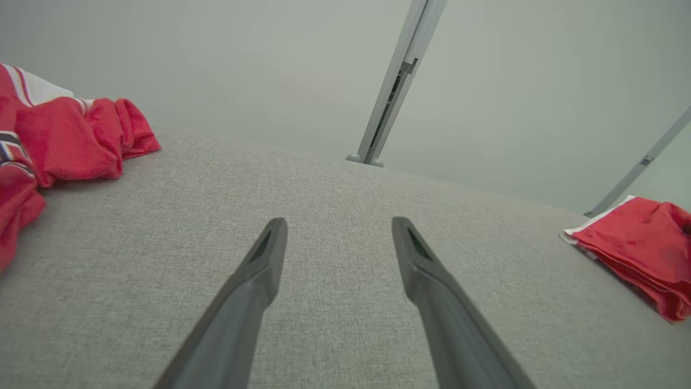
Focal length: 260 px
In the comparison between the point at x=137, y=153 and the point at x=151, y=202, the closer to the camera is the point at x=151, y=202.
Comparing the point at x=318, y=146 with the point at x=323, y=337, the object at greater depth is the point at x=318, y=146.
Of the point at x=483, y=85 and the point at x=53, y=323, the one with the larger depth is the point at x=483, y=85.
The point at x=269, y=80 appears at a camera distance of five hundred eighty-two millimetres.
